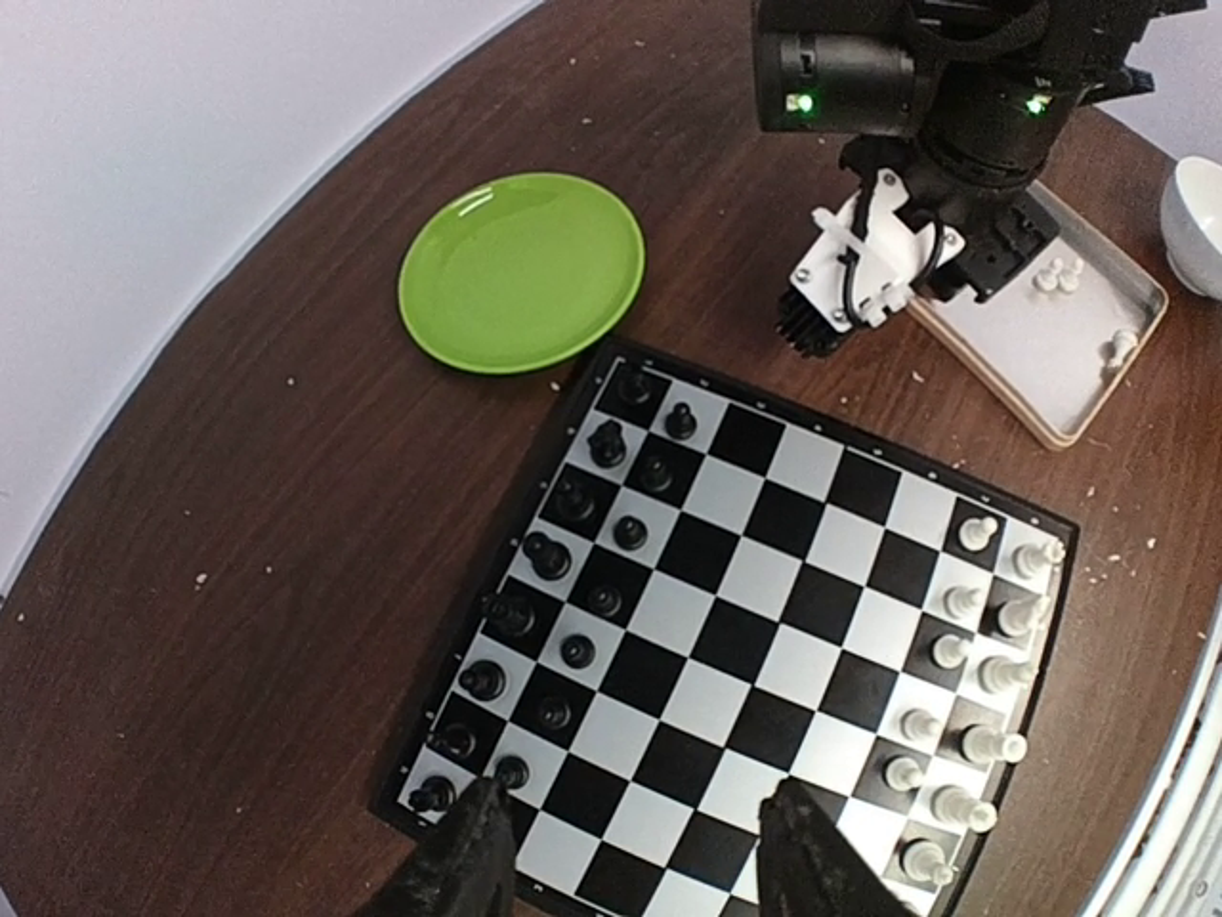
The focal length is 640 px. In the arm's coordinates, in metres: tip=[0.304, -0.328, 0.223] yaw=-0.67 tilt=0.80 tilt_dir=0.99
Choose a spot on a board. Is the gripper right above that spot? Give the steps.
Board: at (764, 574)
Where the gripper would land: (673, 751)
Gap right in the picture ≈ 0.044 m
Gap up in the picture ≈ 0.082 m
Picture right, in the arm's axes = (cos(yaw), sin(yaw)) = (cos(-0.67), sin(-0.67)) = (0.784, -0.621)
Picture up, in the arm's axes = (-sin(yaw), cos(yaw)) = (0.621, 0.784)
Move = gap right × picture right + gap up × picture up = 0.044 × (0.784, -0.621) + 0.082 × (0.621, 0.784) = (0.085, 0.037) m
Target = tip + move = (0.304, -0.328) + (0.085, 0.037) = (0.389, -0.291) m
Distance to move = √(0.085² + 0.037²) = 0.093 m
Lined up (within 0.02 m)? 0.093 ≥ 0.02, so no
